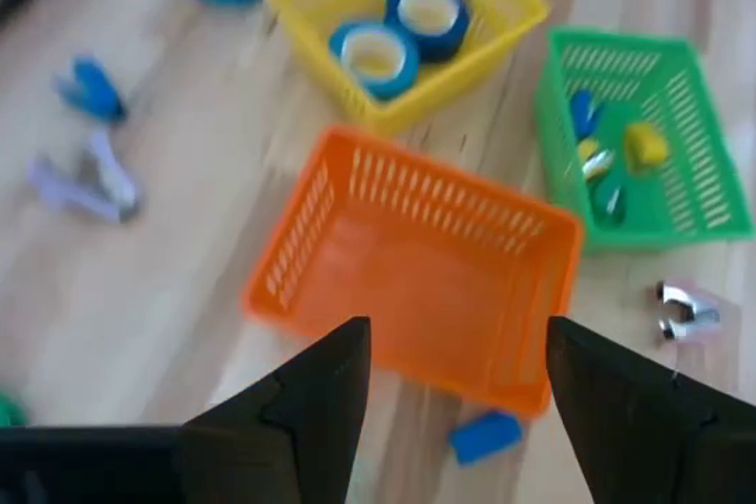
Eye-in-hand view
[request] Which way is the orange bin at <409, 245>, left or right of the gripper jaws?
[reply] left
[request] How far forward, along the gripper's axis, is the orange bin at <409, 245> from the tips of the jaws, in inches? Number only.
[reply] 6.9
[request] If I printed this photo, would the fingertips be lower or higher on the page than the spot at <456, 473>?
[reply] higher
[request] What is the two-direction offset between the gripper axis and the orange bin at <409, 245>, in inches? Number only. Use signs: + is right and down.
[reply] (-0.7, 1.4)
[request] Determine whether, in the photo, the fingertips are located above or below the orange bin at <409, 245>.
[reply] below
